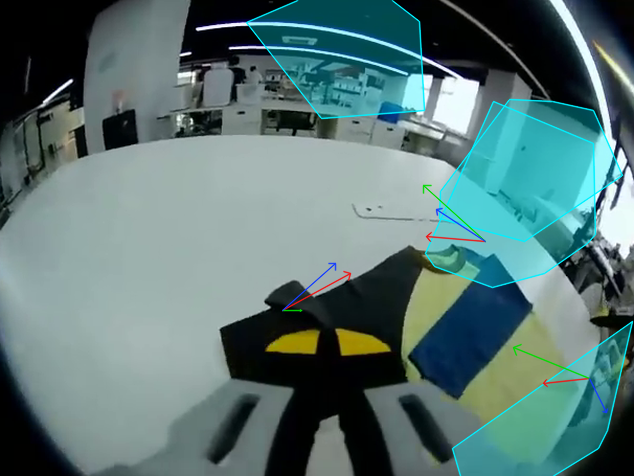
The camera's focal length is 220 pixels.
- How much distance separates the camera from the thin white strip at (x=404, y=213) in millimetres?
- 472 millimeters.
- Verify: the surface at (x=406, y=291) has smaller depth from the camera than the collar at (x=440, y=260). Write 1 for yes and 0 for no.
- 1
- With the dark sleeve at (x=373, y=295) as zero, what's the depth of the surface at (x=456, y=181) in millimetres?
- 510 millimeters.
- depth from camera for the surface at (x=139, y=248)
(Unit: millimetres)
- 277 millimeters.
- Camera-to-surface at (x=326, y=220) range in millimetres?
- 406 millimeters.
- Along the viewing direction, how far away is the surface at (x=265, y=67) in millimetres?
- 4764 millimeters.
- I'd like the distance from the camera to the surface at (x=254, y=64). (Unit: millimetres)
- 4627 millimeters.
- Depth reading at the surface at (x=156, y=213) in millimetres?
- 355 millimeters.
